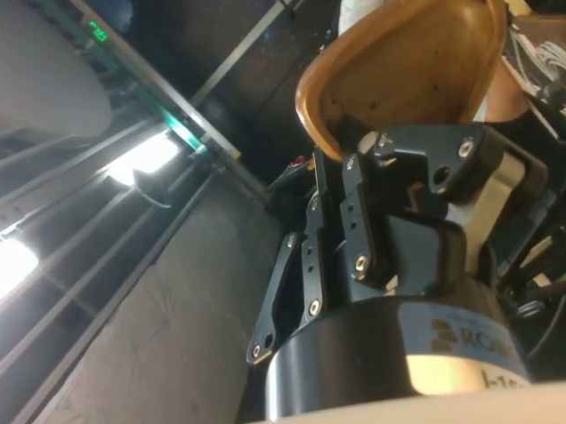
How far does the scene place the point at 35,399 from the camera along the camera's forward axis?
1.851 m

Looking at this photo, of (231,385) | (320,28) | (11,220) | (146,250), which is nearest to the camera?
(11,220)

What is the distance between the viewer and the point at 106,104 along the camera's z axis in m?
3.347

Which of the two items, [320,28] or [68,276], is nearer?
[68,276]

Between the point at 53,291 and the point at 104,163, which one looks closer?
the point at 53,291

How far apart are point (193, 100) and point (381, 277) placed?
12.770 ft

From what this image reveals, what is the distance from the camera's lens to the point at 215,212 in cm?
339.2

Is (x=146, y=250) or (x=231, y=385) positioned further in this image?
(x=146, y=250)

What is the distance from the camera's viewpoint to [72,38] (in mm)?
3564

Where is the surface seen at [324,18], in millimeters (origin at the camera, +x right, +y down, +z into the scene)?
(275, -1287, 3633)

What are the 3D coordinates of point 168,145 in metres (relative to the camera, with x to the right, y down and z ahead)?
(-0.758, -0.443, 3.605)

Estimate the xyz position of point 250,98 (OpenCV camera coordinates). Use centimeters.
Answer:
(-23.1, -81.0, 386.7)

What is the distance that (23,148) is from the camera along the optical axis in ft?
9.002

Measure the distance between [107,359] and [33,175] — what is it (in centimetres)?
103.5

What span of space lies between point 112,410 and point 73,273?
0.663m

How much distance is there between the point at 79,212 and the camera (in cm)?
265.2

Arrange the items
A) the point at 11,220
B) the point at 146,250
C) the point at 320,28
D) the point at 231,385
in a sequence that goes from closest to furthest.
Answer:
the point at 11,220 < the point at 231,385 < the point at 146,250 < the point at 320,28

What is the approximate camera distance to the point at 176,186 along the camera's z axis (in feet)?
10.972

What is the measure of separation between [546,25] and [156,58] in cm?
342.5

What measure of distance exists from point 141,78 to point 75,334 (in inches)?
82.87

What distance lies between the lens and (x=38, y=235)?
7.759 ft

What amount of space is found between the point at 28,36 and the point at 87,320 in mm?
1748

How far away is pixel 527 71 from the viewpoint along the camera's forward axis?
1086mm
